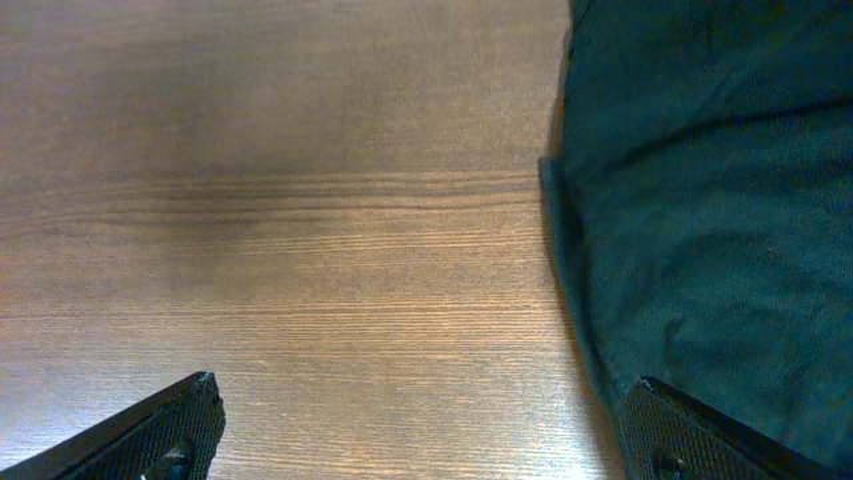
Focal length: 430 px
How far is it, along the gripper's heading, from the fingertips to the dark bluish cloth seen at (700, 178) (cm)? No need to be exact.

18 centimetres

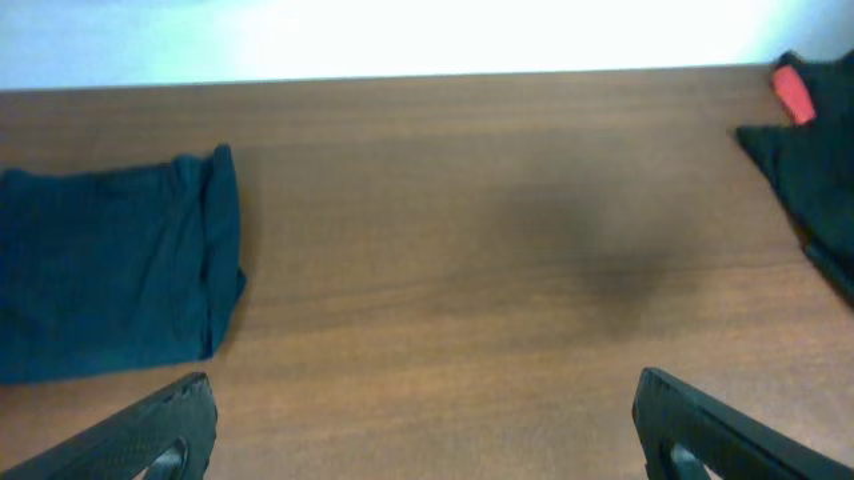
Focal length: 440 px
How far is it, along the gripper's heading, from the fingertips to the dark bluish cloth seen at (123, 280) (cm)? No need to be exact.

27 centimetres

